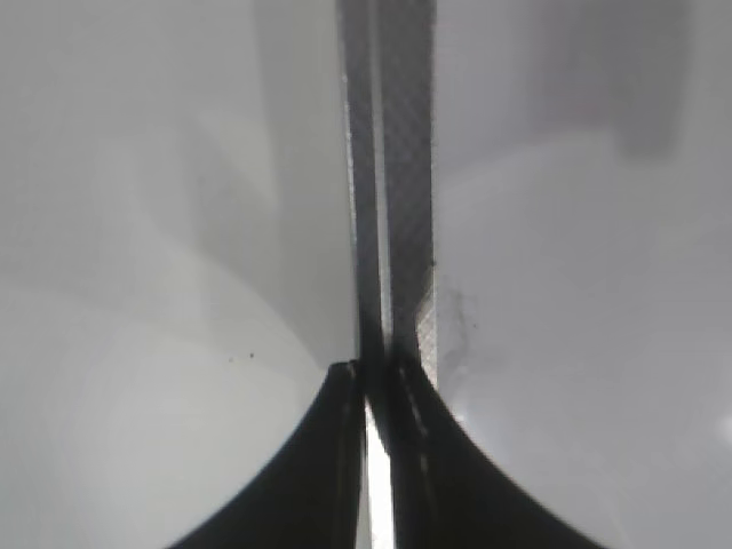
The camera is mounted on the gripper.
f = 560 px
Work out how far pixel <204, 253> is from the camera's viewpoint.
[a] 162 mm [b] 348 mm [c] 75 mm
[a]
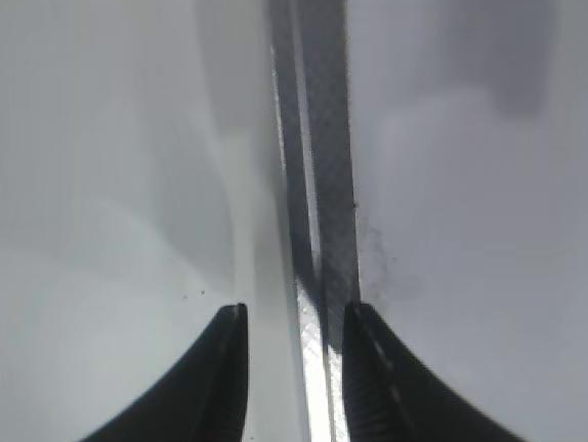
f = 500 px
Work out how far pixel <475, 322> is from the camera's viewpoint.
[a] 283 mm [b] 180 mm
[b]
